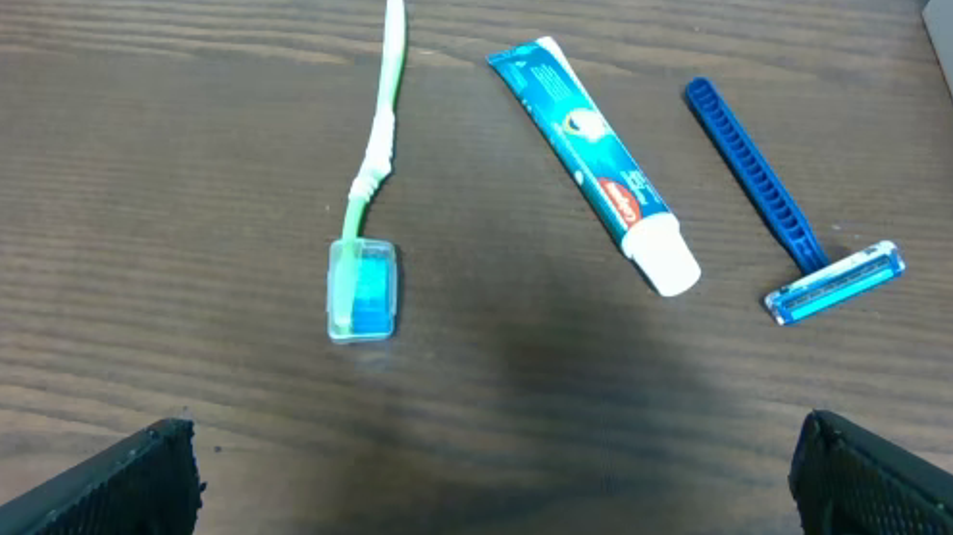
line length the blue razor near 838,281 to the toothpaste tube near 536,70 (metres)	0.143
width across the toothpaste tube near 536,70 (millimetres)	22
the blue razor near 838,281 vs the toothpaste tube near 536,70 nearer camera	blue razor
